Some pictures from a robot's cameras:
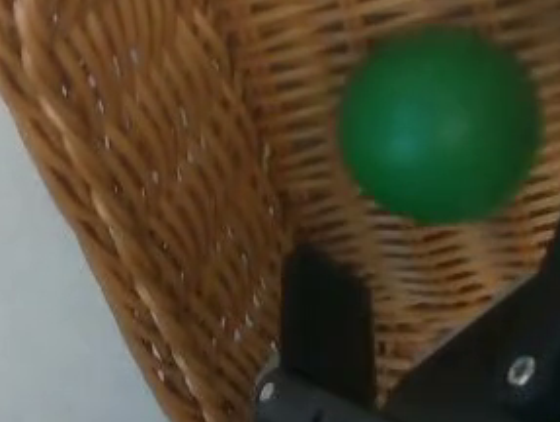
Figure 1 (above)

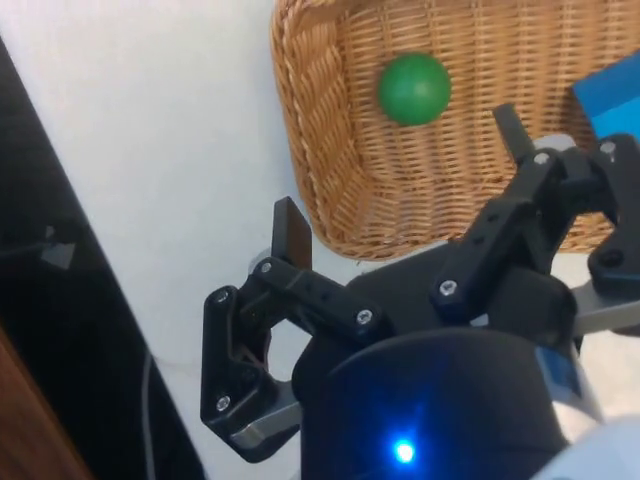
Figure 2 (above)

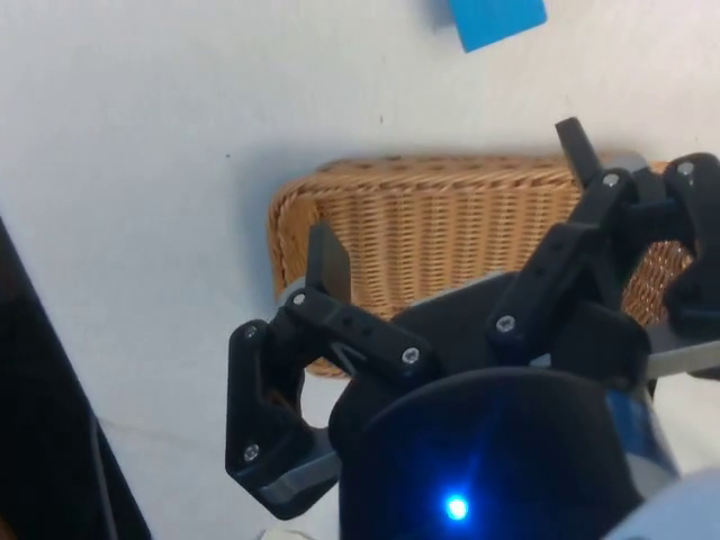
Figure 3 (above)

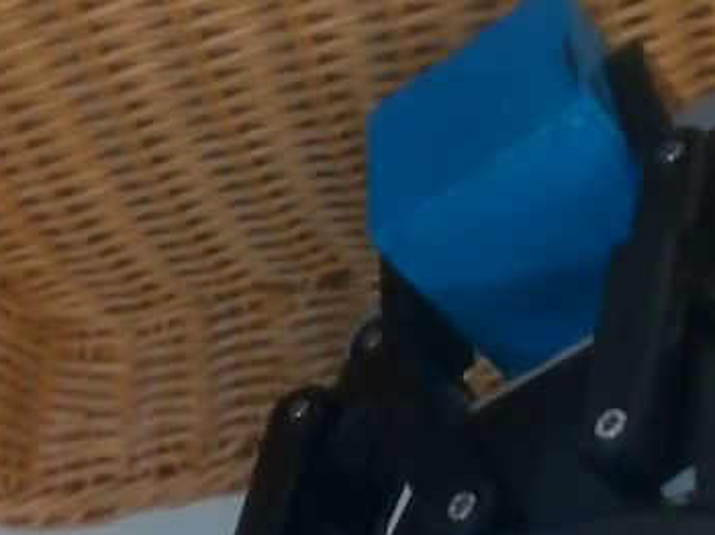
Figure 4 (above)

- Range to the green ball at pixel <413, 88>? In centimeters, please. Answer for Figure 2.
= 36.2
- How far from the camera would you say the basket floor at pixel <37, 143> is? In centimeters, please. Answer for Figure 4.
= 32.9
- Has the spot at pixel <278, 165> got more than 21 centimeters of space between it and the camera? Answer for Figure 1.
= Yes.
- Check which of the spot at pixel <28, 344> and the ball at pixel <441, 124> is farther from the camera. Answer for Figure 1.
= spot at pixel <28, 344>
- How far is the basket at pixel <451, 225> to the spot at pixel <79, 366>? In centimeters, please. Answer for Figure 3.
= 36.8
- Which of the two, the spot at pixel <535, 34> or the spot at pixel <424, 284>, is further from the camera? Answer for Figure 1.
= spot at pixel <424, 284>
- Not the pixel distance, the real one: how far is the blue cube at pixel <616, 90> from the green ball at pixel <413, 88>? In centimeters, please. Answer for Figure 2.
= 11.3
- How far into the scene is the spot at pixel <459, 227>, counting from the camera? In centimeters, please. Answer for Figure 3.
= 51.5
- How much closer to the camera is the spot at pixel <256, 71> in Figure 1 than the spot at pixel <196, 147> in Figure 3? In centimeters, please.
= 20.7
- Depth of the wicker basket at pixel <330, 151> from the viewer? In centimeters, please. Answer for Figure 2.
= 40.8
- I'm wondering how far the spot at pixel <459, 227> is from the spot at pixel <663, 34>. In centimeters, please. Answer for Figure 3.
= 18.2
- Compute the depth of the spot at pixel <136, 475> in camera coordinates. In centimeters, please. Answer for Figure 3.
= 73.8
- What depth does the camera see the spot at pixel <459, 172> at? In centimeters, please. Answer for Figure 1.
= 25.3
